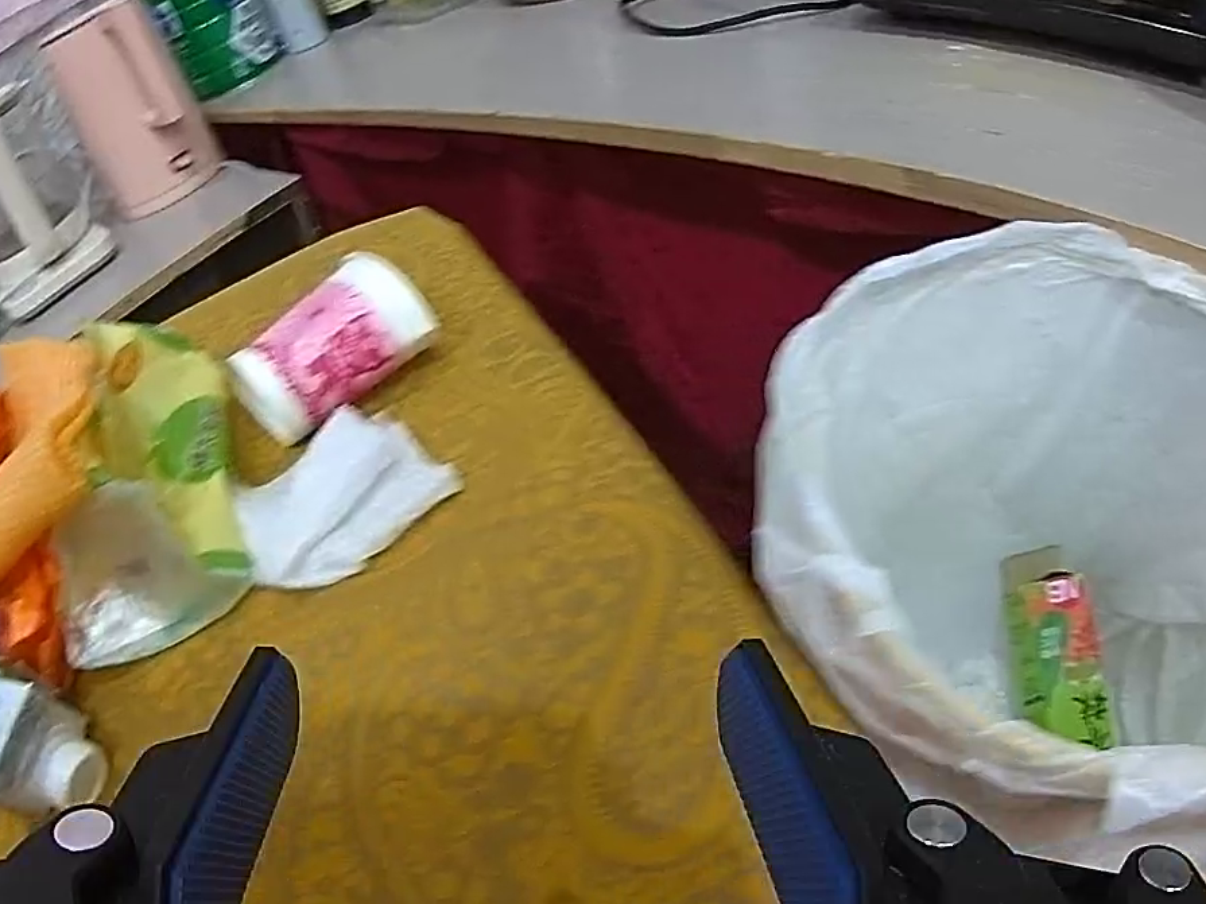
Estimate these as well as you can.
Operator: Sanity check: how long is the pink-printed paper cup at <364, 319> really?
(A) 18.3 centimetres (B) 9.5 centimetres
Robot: (B)
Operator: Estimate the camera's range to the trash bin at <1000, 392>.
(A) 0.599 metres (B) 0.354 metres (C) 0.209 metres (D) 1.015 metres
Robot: (B)
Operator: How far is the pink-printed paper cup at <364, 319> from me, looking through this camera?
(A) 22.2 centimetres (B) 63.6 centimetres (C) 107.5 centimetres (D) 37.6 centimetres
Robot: (D)
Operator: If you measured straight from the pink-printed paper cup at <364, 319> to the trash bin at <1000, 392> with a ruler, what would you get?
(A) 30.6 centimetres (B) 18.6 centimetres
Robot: (A)
